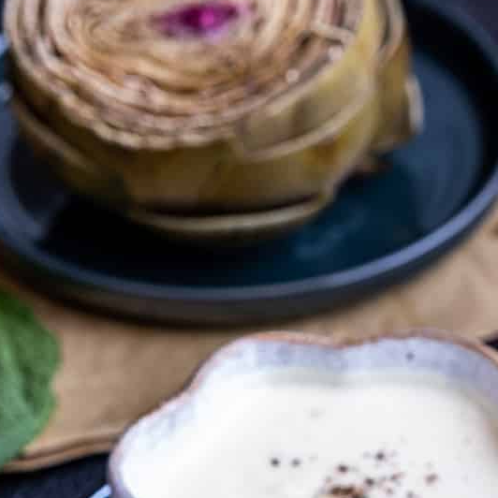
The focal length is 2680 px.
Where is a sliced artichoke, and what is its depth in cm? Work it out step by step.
Location: (210, 57)
Endpoints: (7, 40), (409, 70)
Apparent size = sqrt((409 - 7)^2 + (70 - 40)^2) = 403 px
Real size: about 10.5 cm
Distance from the camera = focal length * real size / apparent size = 2680 * 10.5 / 403 = 69.8 cm
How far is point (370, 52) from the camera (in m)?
0.696
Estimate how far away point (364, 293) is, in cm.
69.8
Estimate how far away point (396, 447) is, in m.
0.616
